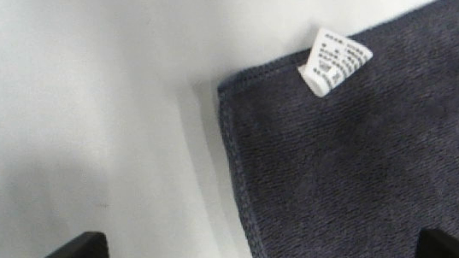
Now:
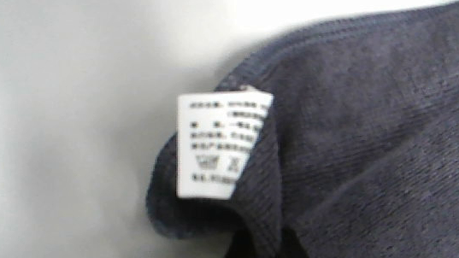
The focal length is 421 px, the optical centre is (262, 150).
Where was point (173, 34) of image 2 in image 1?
[354, 4]
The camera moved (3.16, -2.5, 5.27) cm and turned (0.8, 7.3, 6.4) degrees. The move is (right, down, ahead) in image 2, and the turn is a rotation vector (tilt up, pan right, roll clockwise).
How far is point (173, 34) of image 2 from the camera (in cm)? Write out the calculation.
Same point in image 1: (354, 4)
Lens distortion: small
With the camera's turn undone = (354, 4) rotated by (-0.8, -7.3, -6.4) degrees = (283, 7)
Shift in x = 283 - 173 = 110 px
Pixels from centre = 283 - 262 = 21 px
Depth = (focal length * move right - pixels from centre * move ahead) / shift = (421 * 3.16 - 21 * 5.27) / 110 = (1330.36 - 110.67) / 110 = 1219.69 / 110 = 11.1 cm
